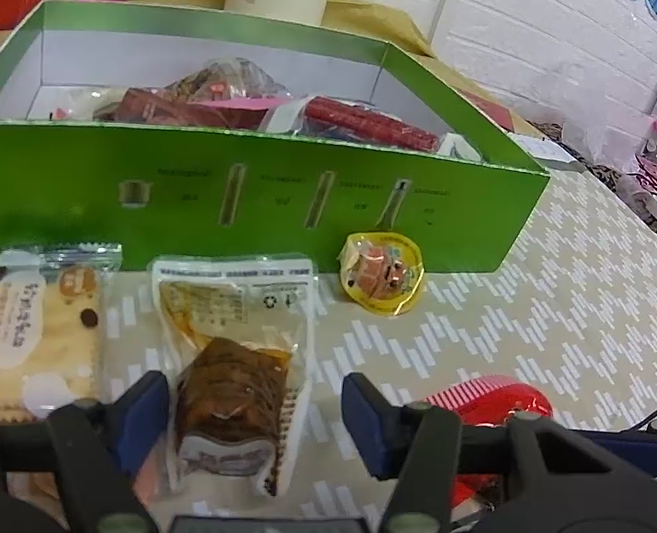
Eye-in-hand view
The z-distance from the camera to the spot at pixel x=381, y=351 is 8.1 in.
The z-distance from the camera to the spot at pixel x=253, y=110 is 11.0 in.
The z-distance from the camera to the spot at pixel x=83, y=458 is 2.9 in.
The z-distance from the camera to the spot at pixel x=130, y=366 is 6.4 in.
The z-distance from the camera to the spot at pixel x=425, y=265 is 10.0 in.
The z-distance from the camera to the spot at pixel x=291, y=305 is 6.9 in.
